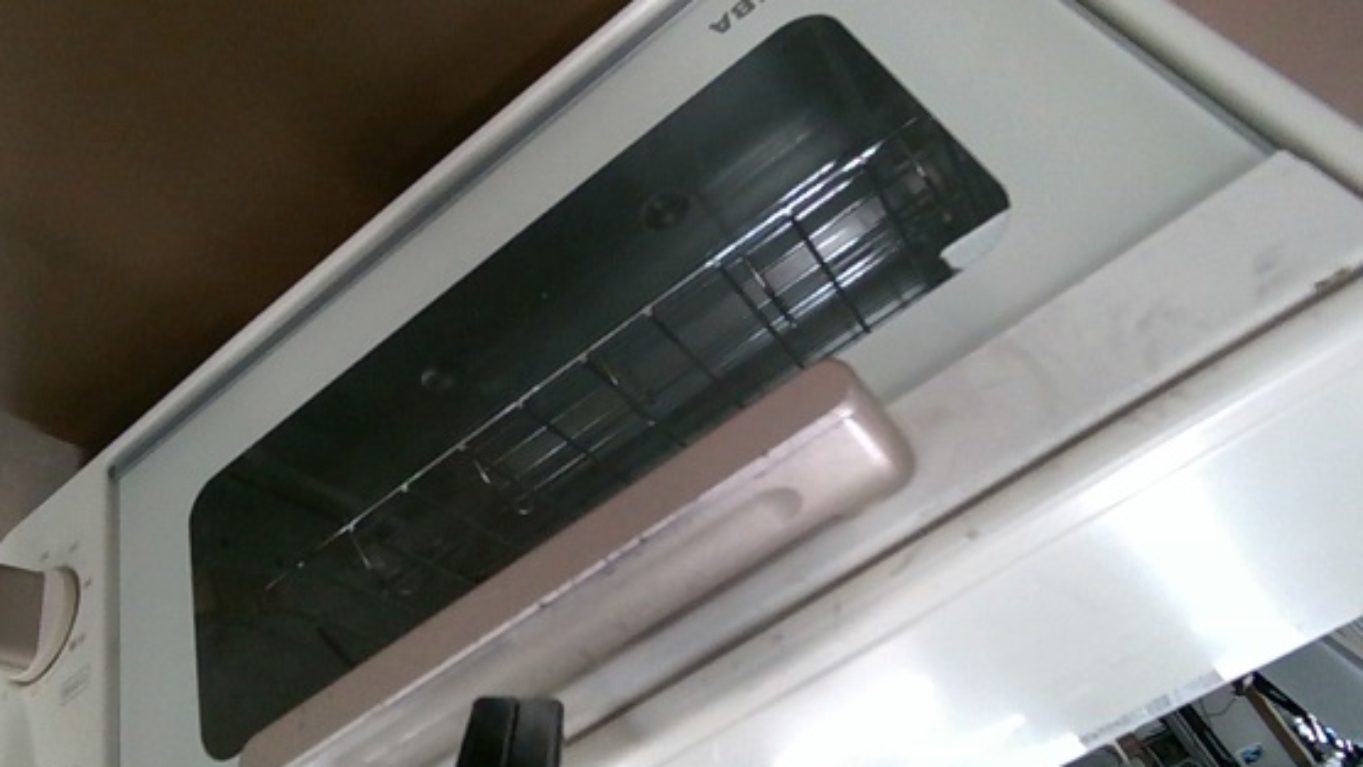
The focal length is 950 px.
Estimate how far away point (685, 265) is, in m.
0.24
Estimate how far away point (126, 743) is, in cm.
25.0
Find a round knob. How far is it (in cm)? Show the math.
Position in the image: (20, 618)
Opposite edges: (12, 675), (31, 571)
Size in the image = sqrt((31 - 12)^2 + (675 - 571)^2) = 106 px
Actual size: about 3.2 cm
Depth = focal length * actual size / size in the image = 950 * 3.2 / 106 = 28.7 cm
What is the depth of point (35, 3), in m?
0.24
